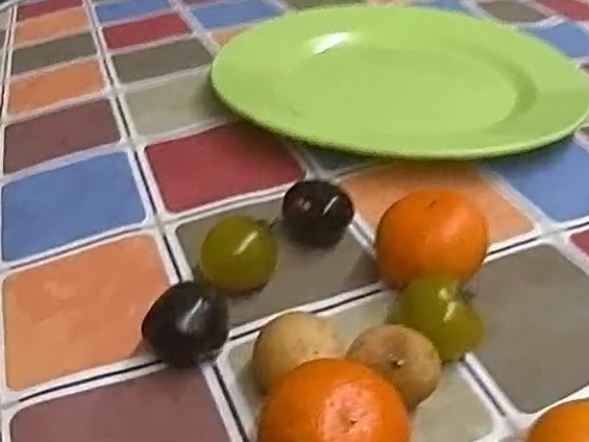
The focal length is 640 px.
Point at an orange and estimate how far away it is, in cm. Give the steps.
Pixel: (335, 427)
Edge pixels: (258, 434), (409, 434)
Size in the image = 409 − 258 = 151 px
Actual size ≈ 3.8 cm
Depth = focal length × actual size / size in the image = 640 × 3.8 / 151 = 16.1 cm
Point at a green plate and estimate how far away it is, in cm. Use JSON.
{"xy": [369, 79], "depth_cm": 36.9}
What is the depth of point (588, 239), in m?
0.263
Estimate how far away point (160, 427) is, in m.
0.185
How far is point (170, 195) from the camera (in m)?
0.280
